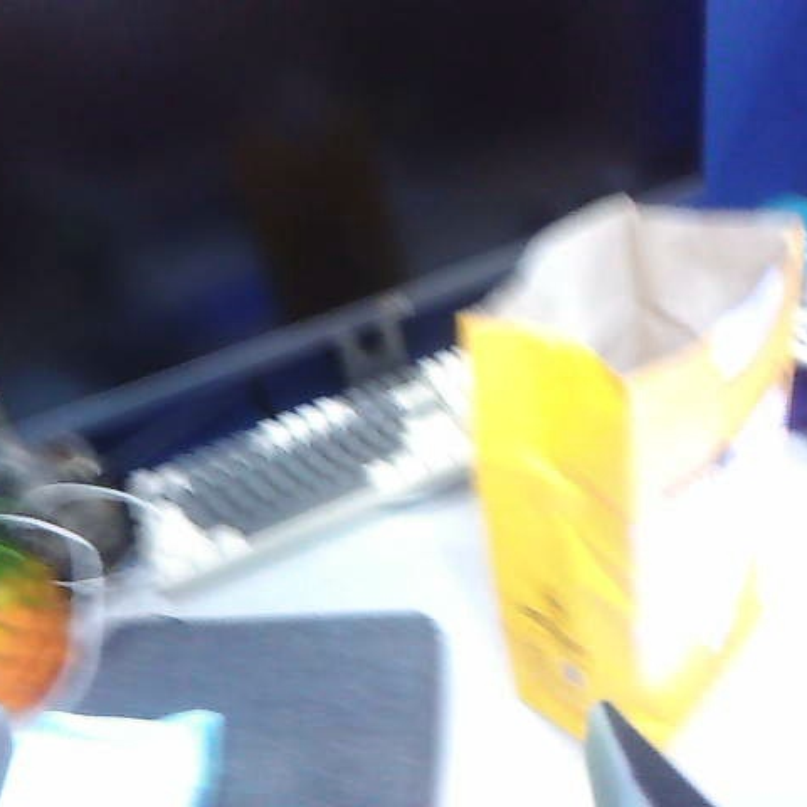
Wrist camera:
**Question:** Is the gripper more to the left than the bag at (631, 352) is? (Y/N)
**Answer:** Y

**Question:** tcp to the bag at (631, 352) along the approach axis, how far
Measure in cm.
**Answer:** 34.8cm

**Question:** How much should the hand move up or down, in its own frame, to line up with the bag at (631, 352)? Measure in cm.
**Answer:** down: 11.2cm

